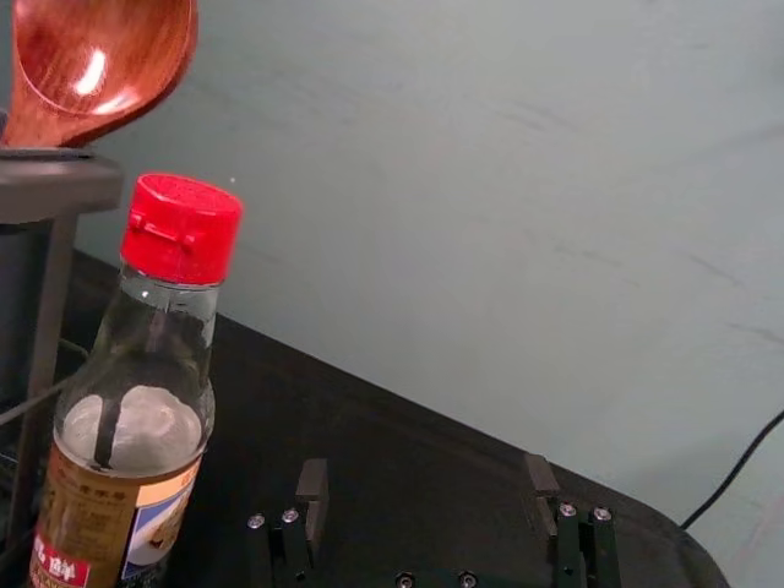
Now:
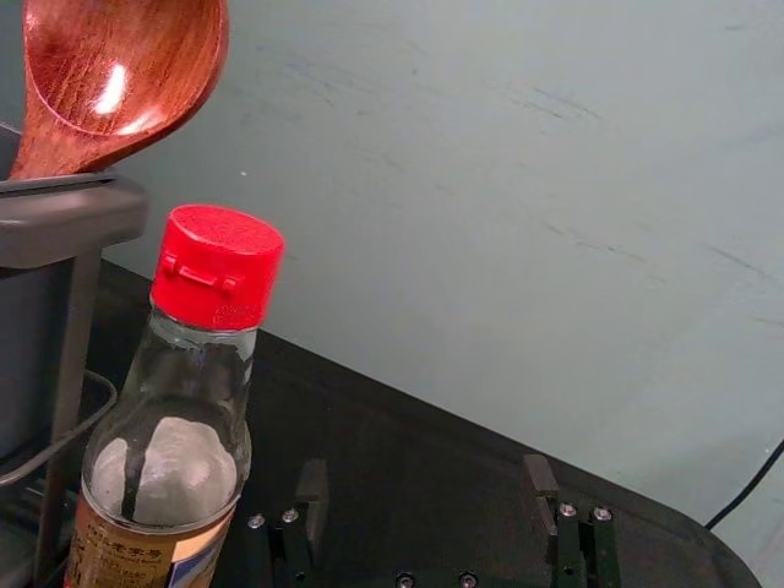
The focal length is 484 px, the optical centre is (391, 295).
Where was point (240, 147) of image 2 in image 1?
[228, 151]
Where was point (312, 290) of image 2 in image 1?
[297, 293]
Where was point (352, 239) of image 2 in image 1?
[336, 243]
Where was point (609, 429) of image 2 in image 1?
[588, 432]
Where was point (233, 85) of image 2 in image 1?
[221, 90]
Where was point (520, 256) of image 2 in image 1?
[500, 261]
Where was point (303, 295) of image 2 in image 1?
[288, 298]
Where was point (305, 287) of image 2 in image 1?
[290, 289]
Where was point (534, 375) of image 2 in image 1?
[515, 378]
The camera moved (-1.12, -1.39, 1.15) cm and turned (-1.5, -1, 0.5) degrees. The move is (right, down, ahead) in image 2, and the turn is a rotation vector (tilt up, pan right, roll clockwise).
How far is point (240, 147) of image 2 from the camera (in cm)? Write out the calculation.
In image 1: (228, 151)
Lens distortion: small
Without the rotation = (228, 151) rotated by (1.5, 1, -0.5) degrees = (235, 139)
Disparity in y = 139 - 147 = -8 px, too small to triangulate
Estimated depth: about 66.4 cm
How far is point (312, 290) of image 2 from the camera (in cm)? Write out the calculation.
In image 1: (297, 293)
Lens distortion: small
Without the rotation = (297, 293) rotated by (1.5, 1, -0.5) degrees = (306, 281)
Disparity in y = 281 - 290 = -9 px, too small to triangulate
Estimated depth: about 71.7 cm
